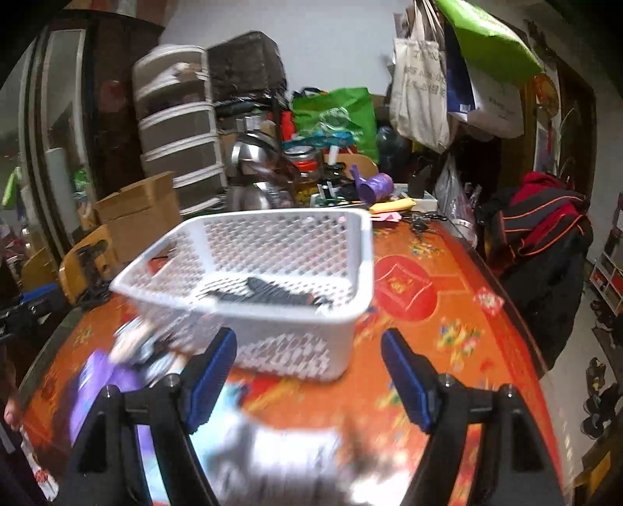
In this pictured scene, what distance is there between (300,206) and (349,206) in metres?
0.130

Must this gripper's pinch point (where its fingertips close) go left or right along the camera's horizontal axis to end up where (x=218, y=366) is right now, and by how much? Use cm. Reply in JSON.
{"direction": "left", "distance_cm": 3.9}

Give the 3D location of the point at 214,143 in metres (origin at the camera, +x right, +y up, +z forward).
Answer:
(-0.280, 0.368, 0.605)

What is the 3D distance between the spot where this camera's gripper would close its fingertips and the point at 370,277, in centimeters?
8.4

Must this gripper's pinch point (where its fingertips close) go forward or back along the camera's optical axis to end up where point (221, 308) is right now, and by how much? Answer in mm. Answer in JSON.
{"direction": "forward", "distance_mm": 51}

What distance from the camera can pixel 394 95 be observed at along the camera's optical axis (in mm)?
610

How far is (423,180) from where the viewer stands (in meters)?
0.583

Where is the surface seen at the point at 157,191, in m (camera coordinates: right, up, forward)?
(-0.360, 0.180, 0.468)

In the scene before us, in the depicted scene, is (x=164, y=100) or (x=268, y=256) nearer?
(x=268, y=256)

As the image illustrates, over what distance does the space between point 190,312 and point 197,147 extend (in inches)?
21.94

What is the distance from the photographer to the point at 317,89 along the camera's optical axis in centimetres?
106.5

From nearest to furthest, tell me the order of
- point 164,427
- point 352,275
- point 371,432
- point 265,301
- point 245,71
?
point 164,427 → point 371,432 → point 265,301 → point 352,275 → point 245,71

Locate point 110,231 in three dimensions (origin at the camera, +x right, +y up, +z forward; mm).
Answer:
(-547, 100, 487)

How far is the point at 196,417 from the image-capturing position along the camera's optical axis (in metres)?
0.063

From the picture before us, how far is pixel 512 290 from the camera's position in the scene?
1.509 ft

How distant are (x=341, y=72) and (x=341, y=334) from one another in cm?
144.7

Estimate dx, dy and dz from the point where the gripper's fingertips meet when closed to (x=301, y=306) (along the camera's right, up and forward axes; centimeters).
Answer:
(-1.0, -1.2, 16.8)

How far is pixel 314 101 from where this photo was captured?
0.907 m

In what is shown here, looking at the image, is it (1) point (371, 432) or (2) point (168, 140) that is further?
(2) point (168, 140)

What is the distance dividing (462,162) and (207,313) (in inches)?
35.89

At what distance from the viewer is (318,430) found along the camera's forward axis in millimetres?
197

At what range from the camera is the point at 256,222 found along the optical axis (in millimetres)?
366

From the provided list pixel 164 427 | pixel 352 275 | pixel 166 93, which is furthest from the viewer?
pixel 166 93

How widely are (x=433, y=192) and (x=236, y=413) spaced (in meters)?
0.858

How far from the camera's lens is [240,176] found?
45.2cm

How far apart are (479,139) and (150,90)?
1075mm

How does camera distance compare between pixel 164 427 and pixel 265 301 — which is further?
pixel 265 301
